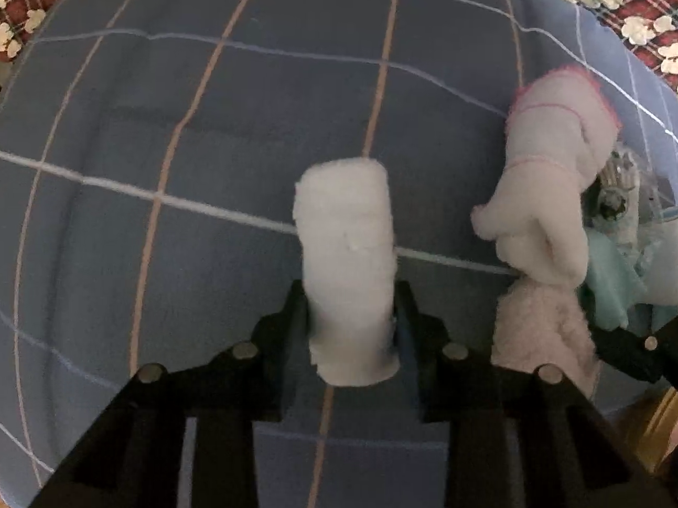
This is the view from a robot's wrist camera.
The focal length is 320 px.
How wide is the white roll near <343, 209>, for grasping purposes? Tell me briefly.

The physical width of the white roll near <343, 209> comes out to 3.2 centimetres.

